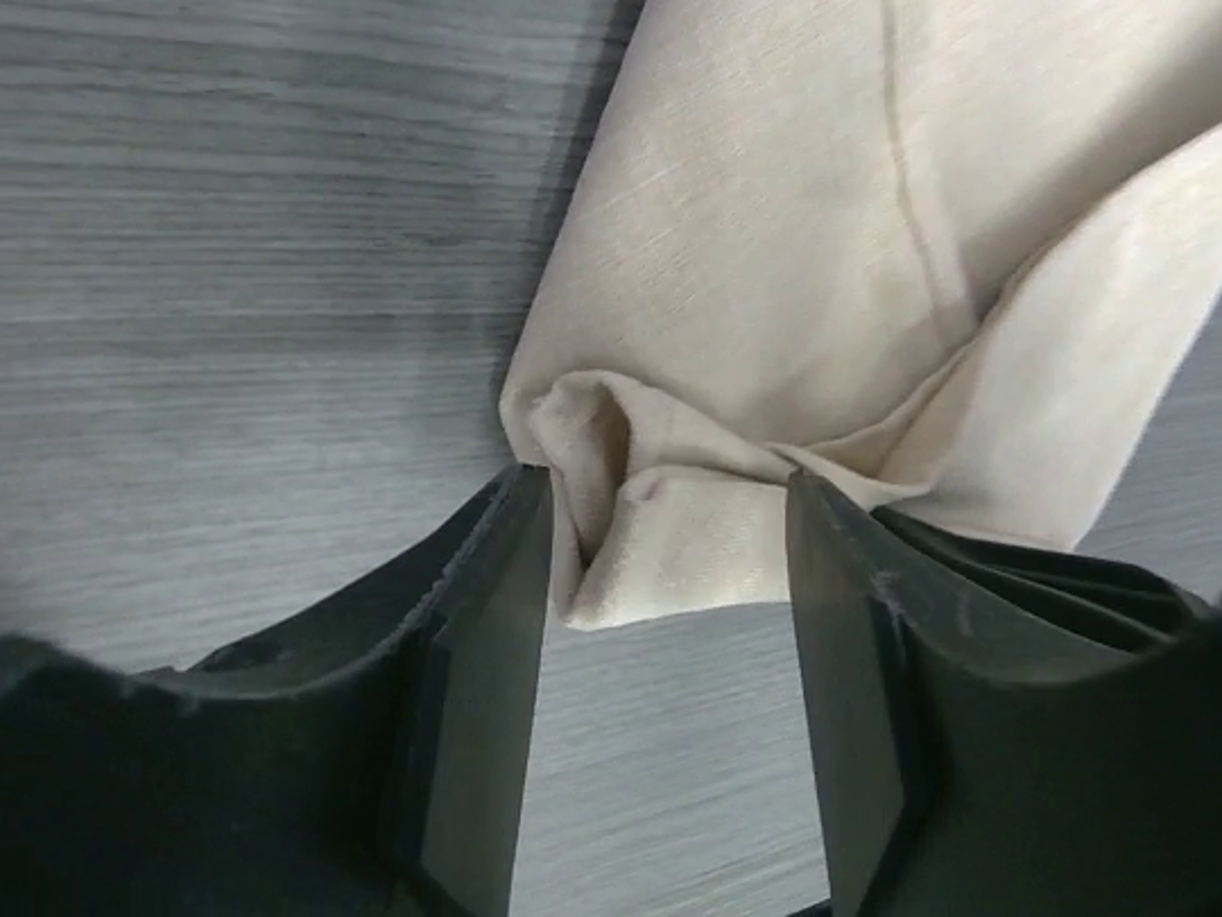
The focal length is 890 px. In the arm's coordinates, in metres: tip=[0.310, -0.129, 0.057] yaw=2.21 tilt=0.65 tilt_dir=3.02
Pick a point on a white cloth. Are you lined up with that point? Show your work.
White cloth: pixel (969, 100)
Where the gripper would land if lowered straight down: (576, 395)
Offset right in the picture ≈ 0.105 m
Offset up in the picture ≈ 0.052 m
Picture right, in the arm's axes = (cos(yaw), sin(yaw)) = (cos(2.21), sin(2.21)) = (-0.597, 0.803)
Picture up, in the arm's axes = (-sin(yaw), cos(yaw)) = (-0.803, -0.597)
Move = offset right × picture right + offset up × picture up = 0.105 × (-0.597, 0.803) + 0.052 × (-0.803, -0.597) = (-0.104, 0.053) m
New position = tip + move = (0.310, -0.129) + (-0.104, 0.053) = (0.206, -0.076) m
Distance to move = √((-0.104)² + 0.053²) = 0.117 m
Lined up (within 0.02 m)? 0.117 ≥ 0.02, so no
